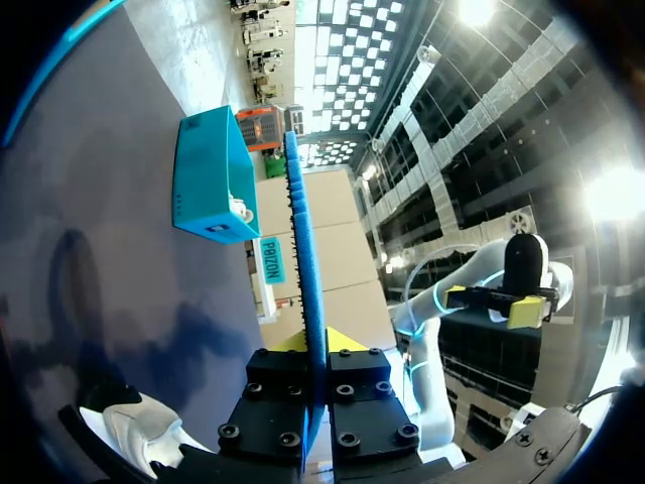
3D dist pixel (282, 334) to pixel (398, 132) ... 6.94 meters.
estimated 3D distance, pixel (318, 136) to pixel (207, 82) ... 6.06 meters.
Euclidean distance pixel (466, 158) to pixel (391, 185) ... 3.35 meters.
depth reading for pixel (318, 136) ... 7.77 meters.
